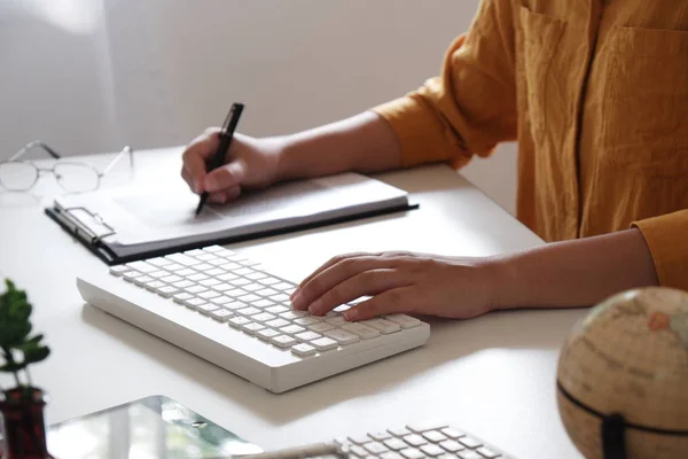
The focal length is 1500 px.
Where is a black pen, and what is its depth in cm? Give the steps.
Pixel: (223, 146)
Opposite edges: (196, 216), (239, 103)
Apparent span = sqrt((239 - 196)^2 + (216 - 103)^2) = 121 px
Actual span: about 11.0 cm
Depth = focal length * actual span / apparent span = 1500 * 11.0 / 121 = 136.4 cm
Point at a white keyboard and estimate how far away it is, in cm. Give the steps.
Pixel: (242, 318)
Opposite edges: (77, 280), (424, 342)
Apparent span = sqrt((424 - 77)^2 + (342 - 280)^2) = 352 px
Actual span: about 23.9 cm
Depth = focal length * actual span / apparent span = 1500 * 23.9 / 352 = 101.8 cm
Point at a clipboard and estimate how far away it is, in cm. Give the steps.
Pixel: (114, 254)
Opposite edges: (69, 233), (416, 205)
Apparent span = sqrt((416 - 69)^2 + (233 - 205)^2) = 348 px
Actual span: about 29.0 cm
Depth = focal length * actual span / apparent span = 1500 * 29.0 / 348 = 125.0 cm
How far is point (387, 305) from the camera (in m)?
1.017
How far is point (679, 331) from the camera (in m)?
0.753
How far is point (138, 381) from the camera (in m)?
0.963
